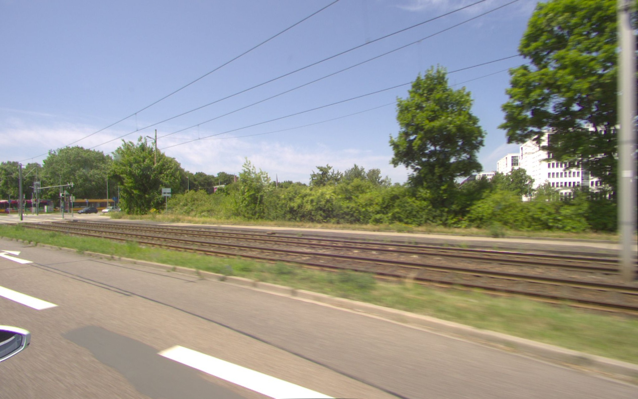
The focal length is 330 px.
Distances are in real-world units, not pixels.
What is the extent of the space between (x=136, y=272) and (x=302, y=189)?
20028 millimetres

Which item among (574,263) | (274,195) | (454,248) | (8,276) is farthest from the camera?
(274,195)

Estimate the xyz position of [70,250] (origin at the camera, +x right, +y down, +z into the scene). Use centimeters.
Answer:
(-932, 163, 1223)

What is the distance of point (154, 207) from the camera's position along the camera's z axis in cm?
4285

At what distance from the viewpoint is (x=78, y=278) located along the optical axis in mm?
7273

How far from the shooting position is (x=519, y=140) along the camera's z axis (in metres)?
18.9

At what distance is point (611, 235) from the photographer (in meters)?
14.5

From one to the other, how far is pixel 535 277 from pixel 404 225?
481 inches

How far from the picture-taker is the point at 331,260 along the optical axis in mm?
9945

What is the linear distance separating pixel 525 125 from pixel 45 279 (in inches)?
778

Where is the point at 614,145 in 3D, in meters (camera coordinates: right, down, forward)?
(13.11, -2.56, 14.48)

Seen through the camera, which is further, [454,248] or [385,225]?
[385,225]

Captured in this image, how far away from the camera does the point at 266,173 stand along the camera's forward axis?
1206 inches

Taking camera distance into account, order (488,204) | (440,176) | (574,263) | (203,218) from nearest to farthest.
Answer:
(574,263), (488,204), (440,176), (203,218)

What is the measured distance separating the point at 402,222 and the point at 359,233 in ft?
11.7

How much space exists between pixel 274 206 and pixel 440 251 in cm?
1912

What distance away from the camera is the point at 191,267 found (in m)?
7.98

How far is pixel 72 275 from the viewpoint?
754cm

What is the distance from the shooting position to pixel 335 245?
12.4 metres

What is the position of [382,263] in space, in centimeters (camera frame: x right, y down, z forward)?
(176, 155, 908)

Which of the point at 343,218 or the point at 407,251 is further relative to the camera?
the point at 343,218

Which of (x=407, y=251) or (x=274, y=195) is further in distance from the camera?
(x=274, y=195)

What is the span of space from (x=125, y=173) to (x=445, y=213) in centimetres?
4237
